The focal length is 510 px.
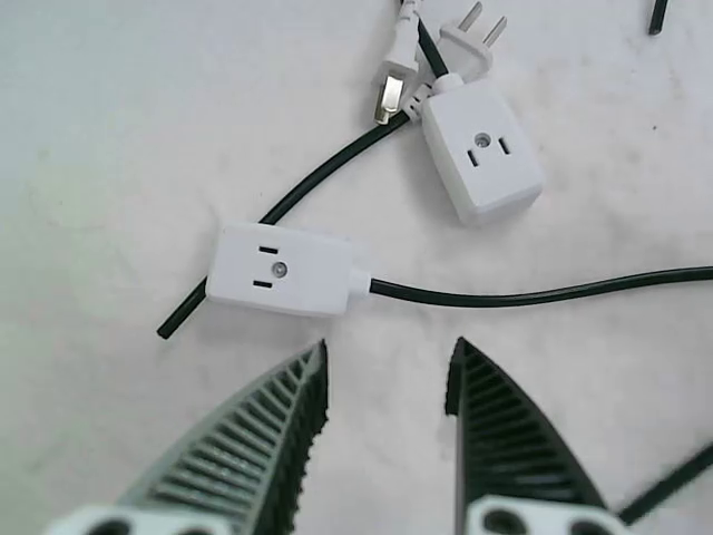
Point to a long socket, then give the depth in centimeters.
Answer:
(284, 271), 16.4 centimeters

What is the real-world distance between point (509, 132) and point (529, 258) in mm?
43

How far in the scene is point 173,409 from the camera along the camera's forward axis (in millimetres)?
177

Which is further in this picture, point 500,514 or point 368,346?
point 368,346

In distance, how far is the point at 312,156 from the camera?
0.185 m

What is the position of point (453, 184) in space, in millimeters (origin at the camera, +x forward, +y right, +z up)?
(169, 36, 26)

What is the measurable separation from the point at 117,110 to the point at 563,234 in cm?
16.9

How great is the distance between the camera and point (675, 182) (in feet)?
0.565

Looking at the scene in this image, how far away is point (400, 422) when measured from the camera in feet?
0.556

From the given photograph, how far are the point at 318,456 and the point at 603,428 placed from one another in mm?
94

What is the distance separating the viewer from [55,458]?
179 millimetres

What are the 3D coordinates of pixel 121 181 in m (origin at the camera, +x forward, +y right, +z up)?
(0.191, -0.084, 0.031)

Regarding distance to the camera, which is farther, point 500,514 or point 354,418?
point 354,418

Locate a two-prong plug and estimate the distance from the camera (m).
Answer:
(467,42), 0.178 m

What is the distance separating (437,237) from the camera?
17.6cm

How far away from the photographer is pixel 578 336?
0.556ft

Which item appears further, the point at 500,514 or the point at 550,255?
the point at 550,255

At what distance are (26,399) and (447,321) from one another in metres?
0.153

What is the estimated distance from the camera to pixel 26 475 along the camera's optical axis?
0.179 meters
